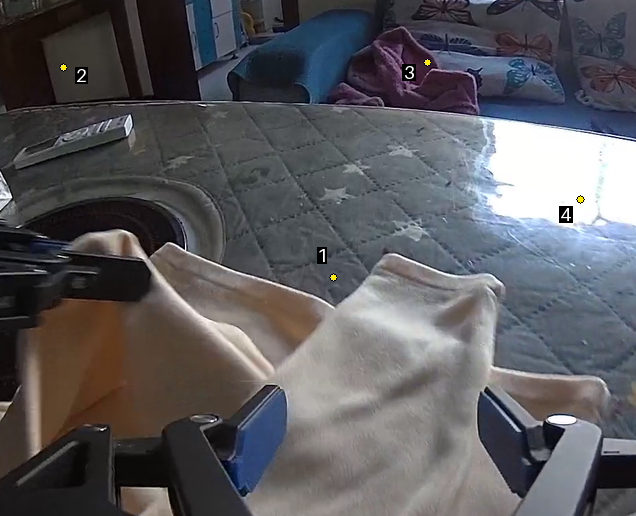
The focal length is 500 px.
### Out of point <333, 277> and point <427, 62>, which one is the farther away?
Point <427, 62> is more distant.

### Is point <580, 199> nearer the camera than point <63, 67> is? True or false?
true

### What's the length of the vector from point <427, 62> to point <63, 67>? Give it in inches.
approx 79.8 inches

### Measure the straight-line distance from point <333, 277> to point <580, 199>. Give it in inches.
It comes to 7.9 inches.

